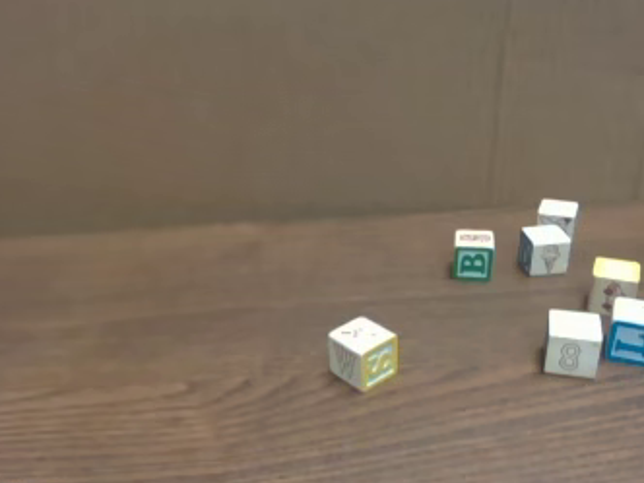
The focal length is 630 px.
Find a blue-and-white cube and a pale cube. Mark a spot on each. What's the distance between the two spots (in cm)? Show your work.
Blue-and-white cube: at (637, 330), depth ≈ 38.1 cm
Pale cube: at (577, 330), depth ≈ 37.7 cm
Gap in the image plane ≈ 3.8 cm
Depth gap = 38.1 − 37.7 = 0.4 cm
Distance = √(gap in the image plane² + depth gap²) = √(3.8² + 0.4²) = 3.8 cm
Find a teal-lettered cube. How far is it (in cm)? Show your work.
Location: (472, 241)
Edges: (474, 231), (474, 280)
Size in the image = 280 − 231 = 49 px
Actual size ≈ 3.8 cm
Distance = focal length × actual size ÷ size in the image = 630 × 3.8 ÷ 49 = 48.9 cm
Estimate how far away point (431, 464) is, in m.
0.327
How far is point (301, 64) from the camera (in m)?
0.551
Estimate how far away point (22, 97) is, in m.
0.566
